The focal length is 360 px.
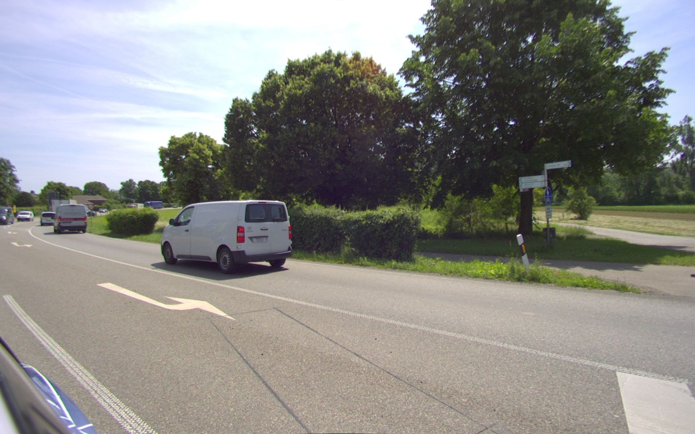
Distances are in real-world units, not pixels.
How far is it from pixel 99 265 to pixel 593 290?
13.8 meters

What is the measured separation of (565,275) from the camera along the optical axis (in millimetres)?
8280

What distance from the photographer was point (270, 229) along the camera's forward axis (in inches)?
339

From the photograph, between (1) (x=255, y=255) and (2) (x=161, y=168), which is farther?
(2) (x=161, y=168)

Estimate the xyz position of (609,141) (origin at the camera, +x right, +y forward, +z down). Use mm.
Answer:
(10600, 14310, -2869)

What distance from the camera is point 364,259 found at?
11.3 meters

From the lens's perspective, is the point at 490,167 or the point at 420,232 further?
the point at 490,167

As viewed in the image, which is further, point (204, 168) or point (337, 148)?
point (204, 168)

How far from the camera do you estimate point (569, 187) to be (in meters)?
16.2

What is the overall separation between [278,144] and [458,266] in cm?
1041

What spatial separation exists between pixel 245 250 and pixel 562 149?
13.4 m

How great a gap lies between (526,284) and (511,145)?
9134 mm

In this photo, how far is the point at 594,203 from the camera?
4622 centimetres

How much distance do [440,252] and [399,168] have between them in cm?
508

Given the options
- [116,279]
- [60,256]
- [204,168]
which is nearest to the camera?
[116,279]

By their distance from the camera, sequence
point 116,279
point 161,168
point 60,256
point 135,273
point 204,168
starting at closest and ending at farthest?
point 116,279 → point 135,273 → point 60,256 → point 204,168 → point 161,168

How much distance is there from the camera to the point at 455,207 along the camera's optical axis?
2341 centimetres

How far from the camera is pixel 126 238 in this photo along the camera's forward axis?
26.0 m

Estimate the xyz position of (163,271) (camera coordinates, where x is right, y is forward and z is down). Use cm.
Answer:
(-511, 1031, 154)

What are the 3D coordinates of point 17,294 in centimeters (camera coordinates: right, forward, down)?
(-659, 734, 155)

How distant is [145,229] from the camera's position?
2610 cm

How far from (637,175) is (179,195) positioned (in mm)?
31294

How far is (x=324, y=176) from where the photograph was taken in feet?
55.1
